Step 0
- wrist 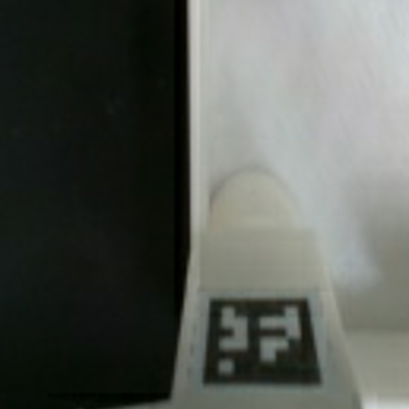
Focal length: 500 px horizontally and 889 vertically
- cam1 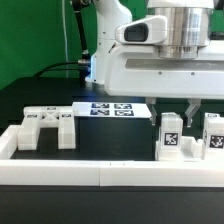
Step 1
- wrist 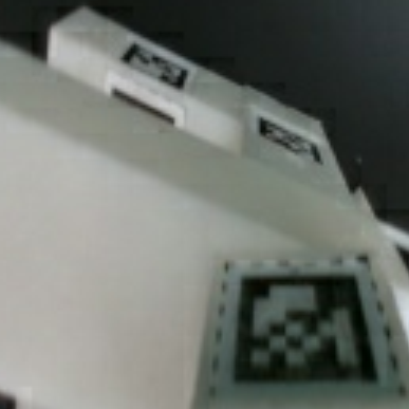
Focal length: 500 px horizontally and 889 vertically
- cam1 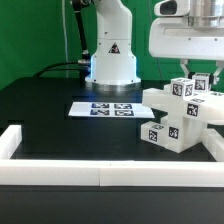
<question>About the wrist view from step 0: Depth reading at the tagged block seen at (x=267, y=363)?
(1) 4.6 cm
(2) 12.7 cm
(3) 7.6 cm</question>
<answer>3</answer>
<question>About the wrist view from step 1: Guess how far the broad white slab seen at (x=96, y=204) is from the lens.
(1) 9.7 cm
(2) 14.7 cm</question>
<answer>1</answer>
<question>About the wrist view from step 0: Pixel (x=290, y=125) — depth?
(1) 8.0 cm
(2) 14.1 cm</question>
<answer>2</answer>
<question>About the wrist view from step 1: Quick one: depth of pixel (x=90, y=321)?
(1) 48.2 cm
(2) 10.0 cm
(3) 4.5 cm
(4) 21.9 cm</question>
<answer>2</answer>
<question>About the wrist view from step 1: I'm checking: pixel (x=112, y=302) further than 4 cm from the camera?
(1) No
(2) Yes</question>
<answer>2</answer>
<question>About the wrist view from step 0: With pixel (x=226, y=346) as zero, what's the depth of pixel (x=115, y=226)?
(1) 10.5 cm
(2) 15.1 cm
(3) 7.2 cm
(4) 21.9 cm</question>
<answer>3</answer>
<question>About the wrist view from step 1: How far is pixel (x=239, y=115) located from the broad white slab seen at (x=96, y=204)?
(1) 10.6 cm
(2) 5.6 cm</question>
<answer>2</answer>
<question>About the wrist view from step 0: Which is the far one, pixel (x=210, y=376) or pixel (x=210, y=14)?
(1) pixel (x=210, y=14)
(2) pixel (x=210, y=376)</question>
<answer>1</answer>
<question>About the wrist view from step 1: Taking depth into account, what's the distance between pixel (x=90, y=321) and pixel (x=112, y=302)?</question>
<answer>0.5 cm.</answer>
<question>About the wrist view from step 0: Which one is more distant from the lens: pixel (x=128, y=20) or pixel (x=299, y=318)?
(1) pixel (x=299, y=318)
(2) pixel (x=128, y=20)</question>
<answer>2</answer>
